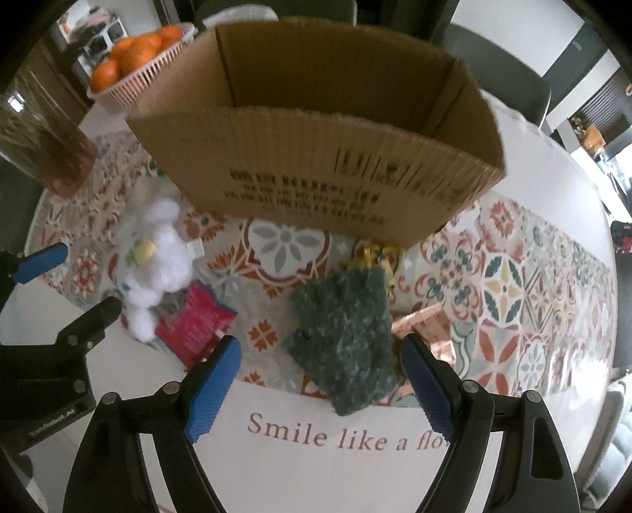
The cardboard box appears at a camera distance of 9.7 cm.
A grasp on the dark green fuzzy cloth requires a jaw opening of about 9.2 cm.
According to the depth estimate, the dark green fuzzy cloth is 19.4 cm from the camera.
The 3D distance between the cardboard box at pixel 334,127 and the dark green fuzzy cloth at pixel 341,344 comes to 15.9 cm.
